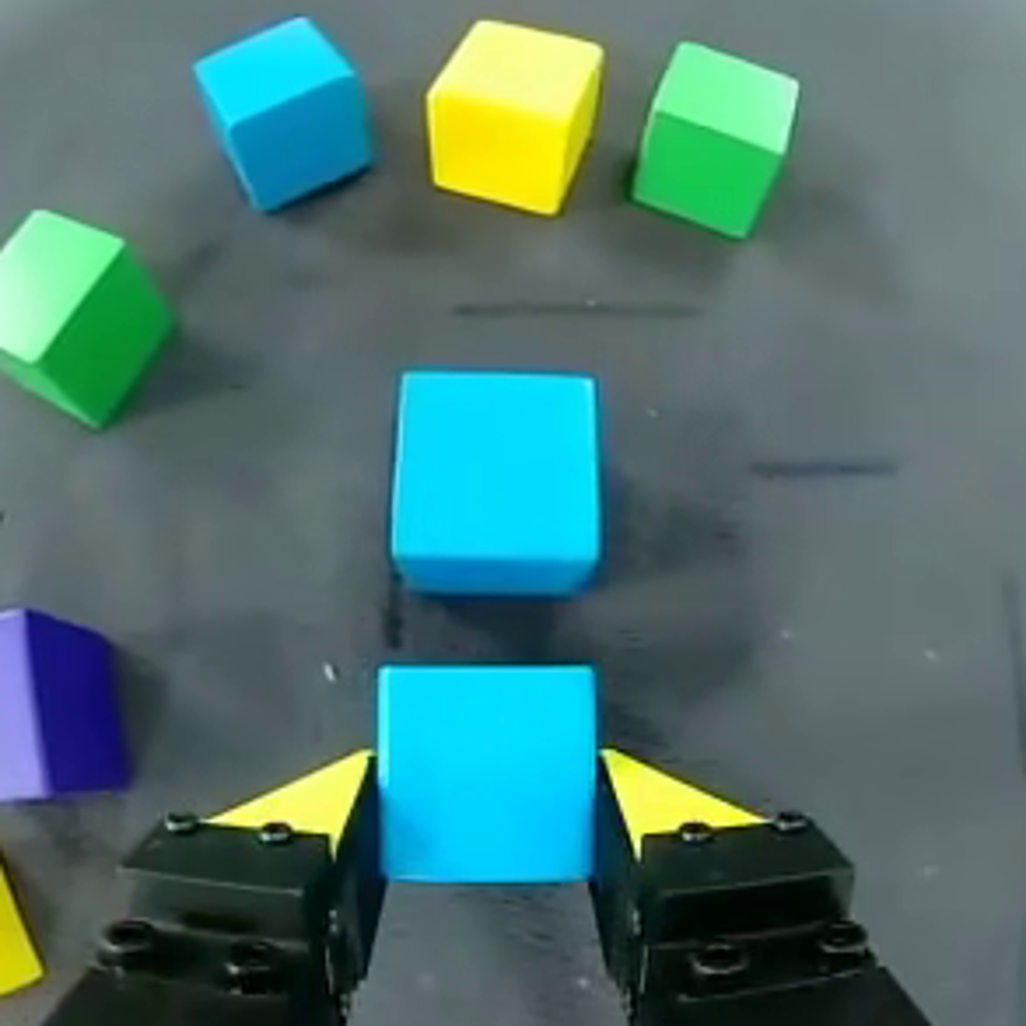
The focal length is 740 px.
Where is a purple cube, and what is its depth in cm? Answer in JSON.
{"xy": [19, 702], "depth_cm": 9.2}
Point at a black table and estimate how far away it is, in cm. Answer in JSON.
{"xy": [1017, 558], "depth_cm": 13.8}
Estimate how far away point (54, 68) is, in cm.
17.9
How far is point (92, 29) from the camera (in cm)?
18.5
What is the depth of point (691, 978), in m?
0.059
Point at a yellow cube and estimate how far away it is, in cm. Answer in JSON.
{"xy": [516, 113], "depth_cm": 13.5}
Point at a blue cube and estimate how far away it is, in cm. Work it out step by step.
Location: (484, 747)
Edges: (379, 775), (597, 775)
Size in the image = 597 - 379 = 218 px
True size ≈ 2.8 cm
Distance from the camera = focal length × true size / size in the image = 740 × 2.8 / 218 = 9.5 cm
